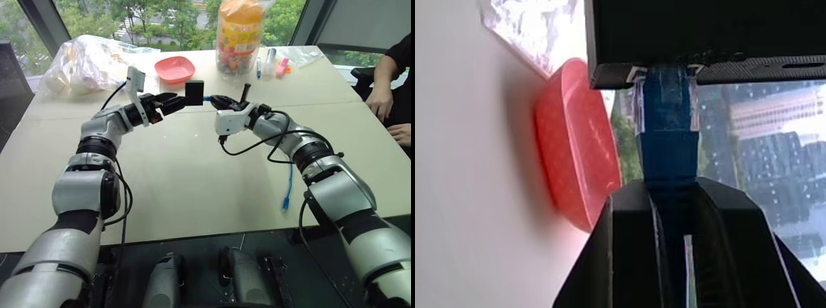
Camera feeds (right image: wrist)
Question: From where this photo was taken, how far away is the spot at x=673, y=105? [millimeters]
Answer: 92 mm

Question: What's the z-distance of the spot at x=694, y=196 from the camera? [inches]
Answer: 3.6 in

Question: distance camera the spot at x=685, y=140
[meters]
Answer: 0.092 m

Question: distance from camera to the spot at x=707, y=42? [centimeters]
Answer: 9.1 cm

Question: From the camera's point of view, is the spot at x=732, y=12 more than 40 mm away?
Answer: yep

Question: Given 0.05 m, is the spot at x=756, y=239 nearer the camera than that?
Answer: nope

